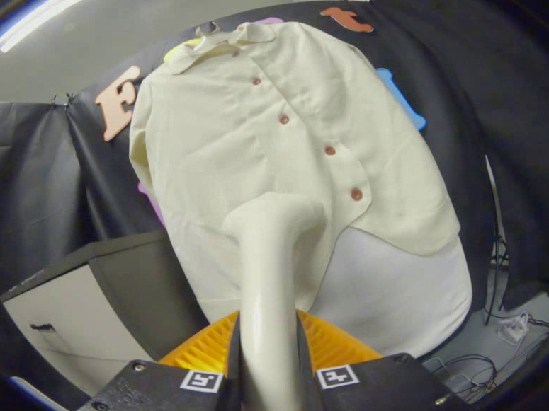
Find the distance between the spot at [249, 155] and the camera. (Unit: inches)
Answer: 12.2 in.
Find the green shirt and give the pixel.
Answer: I don't see any green shirt in this image.
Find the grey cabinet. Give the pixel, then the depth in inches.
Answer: [95, 298], 6.7 in
